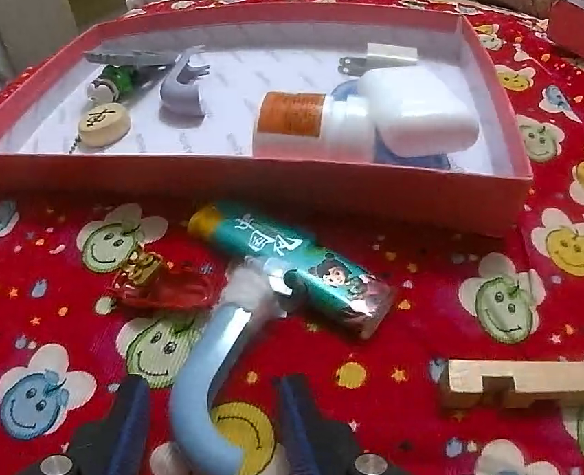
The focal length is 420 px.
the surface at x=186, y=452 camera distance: 99 mm
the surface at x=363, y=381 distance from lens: 127 mm
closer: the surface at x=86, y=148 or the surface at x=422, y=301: The surface at x=422, y=301
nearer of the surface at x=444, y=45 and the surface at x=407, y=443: The surface at x=407, y=443
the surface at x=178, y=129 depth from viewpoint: 220 mm
